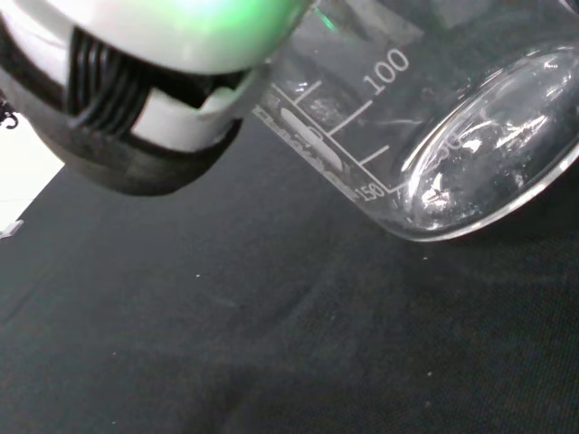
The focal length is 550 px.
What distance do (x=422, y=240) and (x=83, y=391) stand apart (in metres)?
0.142

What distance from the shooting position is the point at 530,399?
97 millimetres

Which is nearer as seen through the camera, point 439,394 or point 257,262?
point 439,394

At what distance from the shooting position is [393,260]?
14.4cm

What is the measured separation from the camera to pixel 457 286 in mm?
125

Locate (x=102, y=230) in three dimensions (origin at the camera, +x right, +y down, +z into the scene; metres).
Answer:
(-0.114, 0.007, 0.335)

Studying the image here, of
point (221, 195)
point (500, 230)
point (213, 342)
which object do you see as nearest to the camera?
point (500, 230)

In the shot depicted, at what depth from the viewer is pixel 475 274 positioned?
0.406 ft

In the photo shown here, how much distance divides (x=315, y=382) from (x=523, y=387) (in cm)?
5.0

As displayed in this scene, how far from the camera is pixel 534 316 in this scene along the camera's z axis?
0.107 meters

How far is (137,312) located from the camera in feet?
0.733

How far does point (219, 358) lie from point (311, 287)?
3.5 cm

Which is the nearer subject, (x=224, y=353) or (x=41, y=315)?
(x=224, y=353)

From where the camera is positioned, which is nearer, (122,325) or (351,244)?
(351,244)

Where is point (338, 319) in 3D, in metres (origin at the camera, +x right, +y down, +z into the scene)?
(0.012, 0.026, 0.142)

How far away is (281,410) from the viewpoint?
0.133 m

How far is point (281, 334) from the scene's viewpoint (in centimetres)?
15.3

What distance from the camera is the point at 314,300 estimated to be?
0.154m

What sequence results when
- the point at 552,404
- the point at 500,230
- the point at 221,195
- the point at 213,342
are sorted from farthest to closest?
the point at 221,195
the point at 213,342
the point at 500,230
the point at 552,404

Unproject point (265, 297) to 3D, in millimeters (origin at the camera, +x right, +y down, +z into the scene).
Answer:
(-8, 25, 171)

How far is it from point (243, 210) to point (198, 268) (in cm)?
3.0

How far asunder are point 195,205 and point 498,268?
6.70 inches

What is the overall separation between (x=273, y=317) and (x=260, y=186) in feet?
0.272
